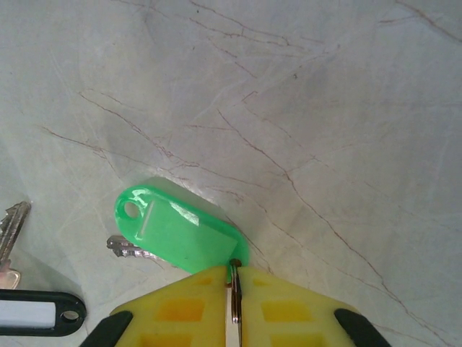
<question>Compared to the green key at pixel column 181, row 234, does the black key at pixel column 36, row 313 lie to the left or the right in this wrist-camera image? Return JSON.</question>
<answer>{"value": "left"}</answer>
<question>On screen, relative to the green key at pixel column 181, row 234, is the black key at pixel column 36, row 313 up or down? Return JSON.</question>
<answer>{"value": "down"}</answer>
